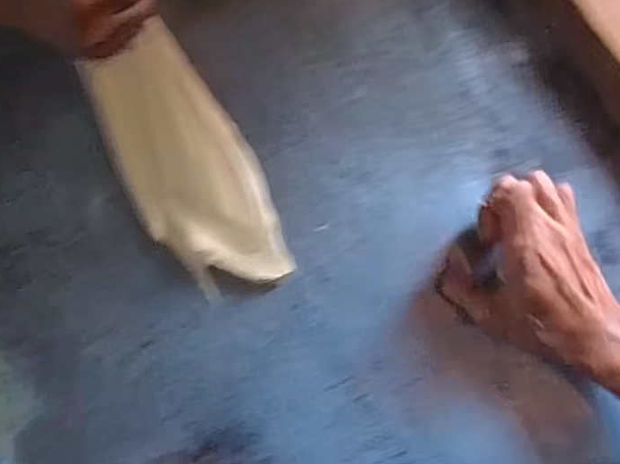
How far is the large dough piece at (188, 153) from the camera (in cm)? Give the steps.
Edges: (145, 23), (276, 283)
True size ~ 22.2 cm
Apparent size = sqrt((276 - 145)**2 + (283 - 23)**2) = 291 px
Focal length ~ 620 px
Depth = focal length * true size / apparent size = 620 * 22.2 / 291 = 47.3 cm
